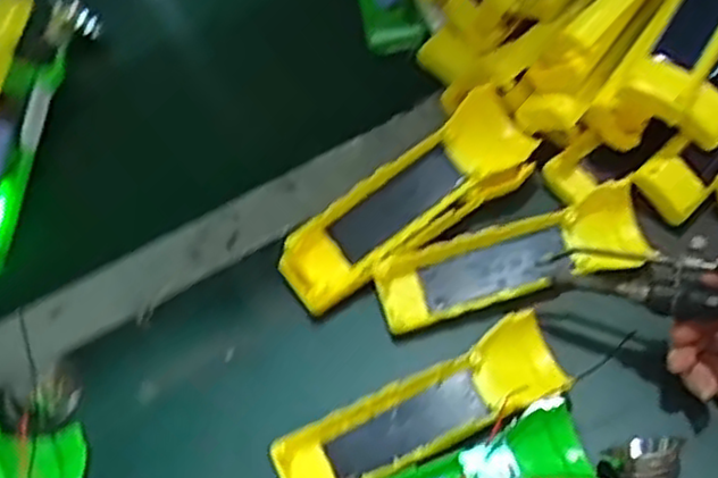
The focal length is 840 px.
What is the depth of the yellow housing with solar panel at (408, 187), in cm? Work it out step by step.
Edges: (296, 295), (513, 124)
Physical size ≈ 17.0 cm
Size in the image = sqrt((513 - 296)^2 + (295 - 124)^2) = 276 px
Distance = focal length * physical size / size in the image = 840 * 17.0 / 276 = 51.7 cm
